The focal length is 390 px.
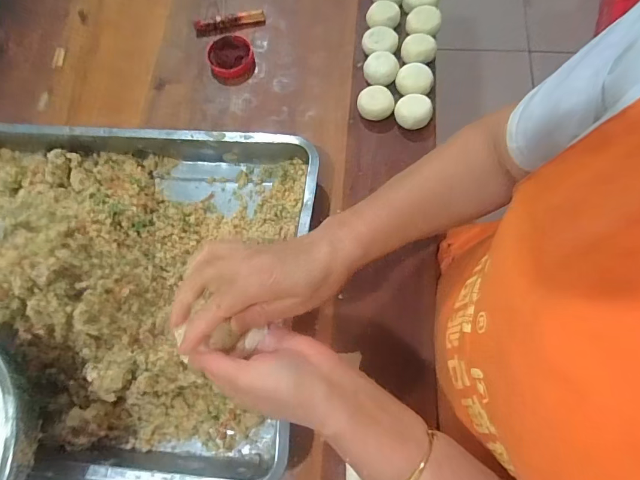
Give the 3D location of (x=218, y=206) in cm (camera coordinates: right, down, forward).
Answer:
(-13.4, -4.4, 52.3)

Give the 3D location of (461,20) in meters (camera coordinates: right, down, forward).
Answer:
(0.560, -0.864, 1.525)

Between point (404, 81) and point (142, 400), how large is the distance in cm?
51.6

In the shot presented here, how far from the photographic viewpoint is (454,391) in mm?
357

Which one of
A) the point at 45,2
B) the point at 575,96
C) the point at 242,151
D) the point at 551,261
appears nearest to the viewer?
the point at 551,261

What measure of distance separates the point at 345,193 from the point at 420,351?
21.9cm

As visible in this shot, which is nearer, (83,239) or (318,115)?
(83,239)

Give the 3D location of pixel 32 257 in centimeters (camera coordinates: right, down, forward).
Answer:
(-27.0, 1.7, 37.9)

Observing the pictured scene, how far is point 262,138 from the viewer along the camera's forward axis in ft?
1.65

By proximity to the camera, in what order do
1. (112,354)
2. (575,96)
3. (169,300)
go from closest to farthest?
(575,96) < (112,354) < (169,300)

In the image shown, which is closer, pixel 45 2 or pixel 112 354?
pixel 112 354

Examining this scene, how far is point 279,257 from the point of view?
32.5 centimetres

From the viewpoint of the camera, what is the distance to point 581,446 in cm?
19.1

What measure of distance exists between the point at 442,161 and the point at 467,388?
212mm

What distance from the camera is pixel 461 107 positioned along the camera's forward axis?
1.51 meters

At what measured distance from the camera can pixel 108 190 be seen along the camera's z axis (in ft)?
1.58

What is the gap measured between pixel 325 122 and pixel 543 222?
374 millimetres

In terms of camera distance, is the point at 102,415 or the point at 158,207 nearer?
the point at 102,415

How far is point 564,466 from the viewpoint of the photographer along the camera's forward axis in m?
0.20

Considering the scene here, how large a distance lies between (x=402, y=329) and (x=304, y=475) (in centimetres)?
18.7

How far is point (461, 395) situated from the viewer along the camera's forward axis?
346mm

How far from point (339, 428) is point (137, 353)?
0.781 feet

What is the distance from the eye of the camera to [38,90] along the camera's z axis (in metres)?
0.62
